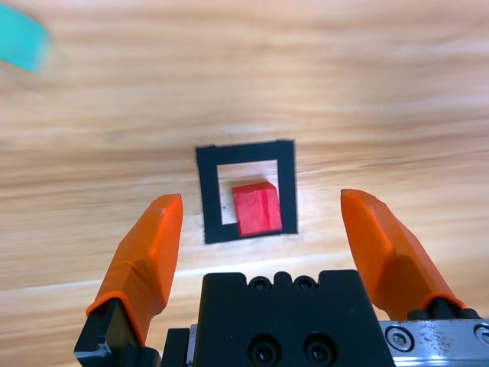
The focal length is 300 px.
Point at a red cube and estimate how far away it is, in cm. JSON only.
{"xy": [256, 209], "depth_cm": 28.3}
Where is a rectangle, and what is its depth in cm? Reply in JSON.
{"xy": [286, 192], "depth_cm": 32.1}
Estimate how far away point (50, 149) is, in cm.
28.9
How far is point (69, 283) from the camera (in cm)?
31.0
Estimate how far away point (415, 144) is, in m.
0.329
